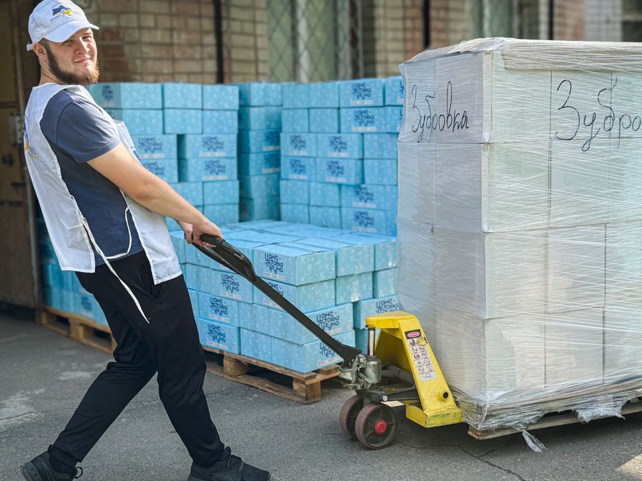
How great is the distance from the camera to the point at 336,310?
197 inches

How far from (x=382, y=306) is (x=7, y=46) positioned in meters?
3.58

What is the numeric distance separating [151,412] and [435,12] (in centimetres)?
633

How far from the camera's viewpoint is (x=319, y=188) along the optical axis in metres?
6.11

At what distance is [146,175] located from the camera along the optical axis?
3.32m

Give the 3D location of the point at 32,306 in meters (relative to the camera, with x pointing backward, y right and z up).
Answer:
(-6.75, -2.36, -0.54)

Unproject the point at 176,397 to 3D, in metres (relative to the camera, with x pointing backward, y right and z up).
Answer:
(-3.52, -0.61, -0.67)

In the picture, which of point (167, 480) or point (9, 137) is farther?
point (9, 137)

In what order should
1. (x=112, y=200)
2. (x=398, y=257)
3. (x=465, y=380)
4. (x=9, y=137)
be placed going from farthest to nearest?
(x=9, y=137), (x=398, y=257), (x=465, y=380), (x=112, y=200)

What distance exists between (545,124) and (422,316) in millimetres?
1160

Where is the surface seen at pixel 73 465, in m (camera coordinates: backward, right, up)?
(-3.49, -1.05, -0.95)

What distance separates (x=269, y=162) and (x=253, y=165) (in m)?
0.19

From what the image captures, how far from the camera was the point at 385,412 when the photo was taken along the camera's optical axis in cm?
407

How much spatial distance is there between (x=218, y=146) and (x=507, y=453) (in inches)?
130

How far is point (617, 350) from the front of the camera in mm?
4138

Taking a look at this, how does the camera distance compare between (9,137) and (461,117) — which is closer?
(461,117)

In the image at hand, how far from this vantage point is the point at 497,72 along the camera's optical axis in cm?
370

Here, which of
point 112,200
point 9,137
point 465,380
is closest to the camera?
point 112,200

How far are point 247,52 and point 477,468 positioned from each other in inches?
202

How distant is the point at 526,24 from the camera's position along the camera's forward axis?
10.9m

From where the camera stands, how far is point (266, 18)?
8.12 m

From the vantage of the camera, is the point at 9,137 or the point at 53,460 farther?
the point at 9,137

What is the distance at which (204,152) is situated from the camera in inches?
243
